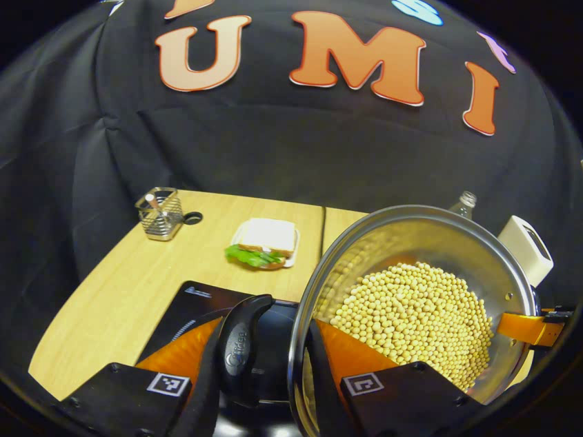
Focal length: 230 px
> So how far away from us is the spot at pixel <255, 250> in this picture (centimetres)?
39.9cm
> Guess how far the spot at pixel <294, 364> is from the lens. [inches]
3.8in
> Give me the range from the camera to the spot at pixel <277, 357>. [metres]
0.216m
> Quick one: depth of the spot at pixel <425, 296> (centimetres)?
18.5cm
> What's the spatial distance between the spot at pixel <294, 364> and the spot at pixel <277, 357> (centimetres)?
15.7cm
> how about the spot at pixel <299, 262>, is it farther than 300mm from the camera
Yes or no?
yes
